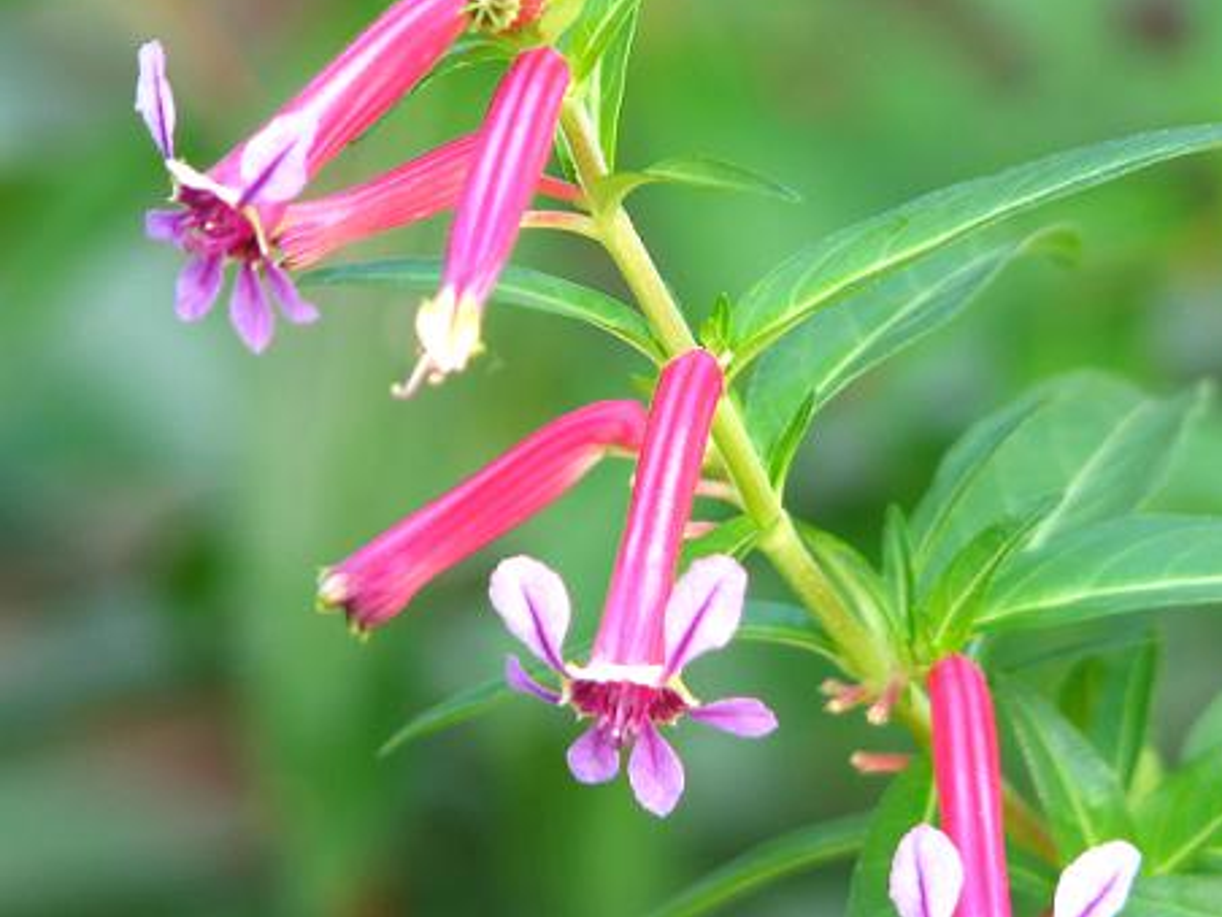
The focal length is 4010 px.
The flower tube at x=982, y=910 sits 11 in from the camera.
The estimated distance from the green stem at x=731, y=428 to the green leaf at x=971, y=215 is 1 in.
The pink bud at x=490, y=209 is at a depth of 11 in.
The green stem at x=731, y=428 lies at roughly 11 in from the camera.
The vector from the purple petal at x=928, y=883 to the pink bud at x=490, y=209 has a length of 2 in.
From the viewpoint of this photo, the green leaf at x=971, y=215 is 11 in away.
